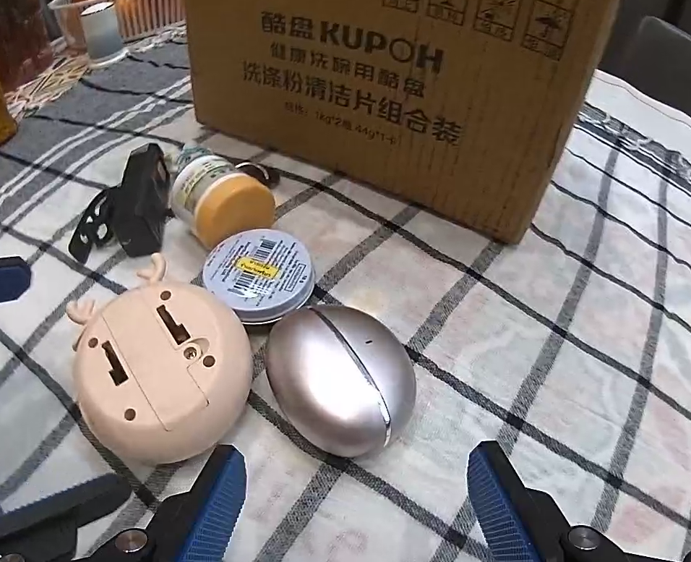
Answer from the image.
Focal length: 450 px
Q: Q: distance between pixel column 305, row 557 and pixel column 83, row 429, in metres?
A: 0.105 m
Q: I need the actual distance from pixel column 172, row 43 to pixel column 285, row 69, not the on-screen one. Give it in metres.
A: 0.312 m
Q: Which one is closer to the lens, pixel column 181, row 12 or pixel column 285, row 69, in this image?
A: pixel column 285, row 69
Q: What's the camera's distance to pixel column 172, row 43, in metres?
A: 0.434 m
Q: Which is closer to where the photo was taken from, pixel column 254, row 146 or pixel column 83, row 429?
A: pixel column 83, row 429
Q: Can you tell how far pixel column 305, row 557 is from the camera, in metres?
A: 0.131 m
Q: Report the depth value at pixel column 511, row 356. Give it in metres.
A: 0.188 m
